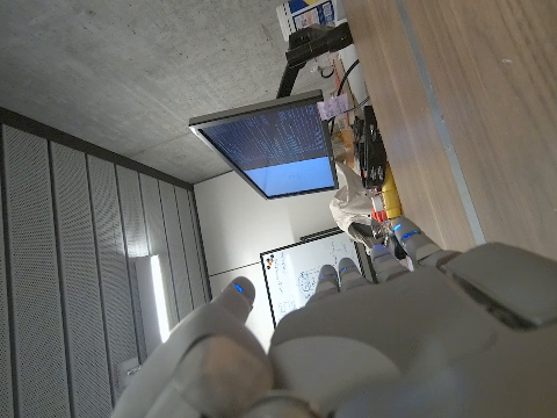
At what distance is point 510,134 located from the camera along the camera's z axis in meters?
0.150

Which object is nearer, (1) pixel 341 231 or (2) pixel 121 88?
(2) pixel 121 88

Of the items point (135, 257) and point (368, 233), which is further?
point (135, 257)

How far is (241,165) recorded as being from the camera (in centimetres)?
94.7

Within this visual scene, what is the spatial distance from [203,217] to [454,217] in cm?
256.0

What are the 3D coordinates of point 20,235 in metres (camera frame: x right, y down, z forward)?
(-1.178, 0.115, 1.285)

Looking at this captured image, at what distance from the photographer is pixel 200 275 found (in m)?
2.397

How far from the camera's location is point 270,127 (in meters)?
0.744

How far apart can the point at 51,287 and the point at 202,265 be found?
1.218 m

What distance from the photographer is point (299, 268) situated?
199.3 cm

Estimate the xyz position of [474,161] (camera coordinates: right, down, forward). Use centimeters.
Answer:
(15.8, -3.5, 19.7)

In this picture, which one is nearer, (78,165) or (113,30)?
(113,30)

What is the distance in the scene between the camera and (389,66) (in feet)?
1.154

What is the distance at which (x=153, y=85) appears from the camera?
1.422 meters

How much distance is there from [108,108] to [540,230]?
1810 millimetres

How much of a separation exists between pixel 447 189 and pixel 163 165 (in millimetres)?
2286

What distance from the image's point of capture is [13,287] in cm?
119.9

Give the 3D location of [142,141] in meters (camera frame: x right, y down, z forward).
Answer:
(-0.917, -0.420, 1.861)

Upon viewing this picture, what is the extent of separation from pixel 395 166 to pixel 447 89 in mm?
245

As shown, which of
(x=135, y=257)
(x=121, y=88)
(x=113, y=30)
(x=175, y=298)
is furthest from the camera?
(x=175, y=298)

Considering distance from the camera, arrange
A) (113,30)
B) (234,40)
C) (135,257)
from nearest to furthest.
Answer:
1. (113,30)
2. (234,40)
3. (135,257)

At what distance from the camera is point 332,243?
1.935 m

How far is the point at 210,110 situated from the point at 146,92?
36.3cm
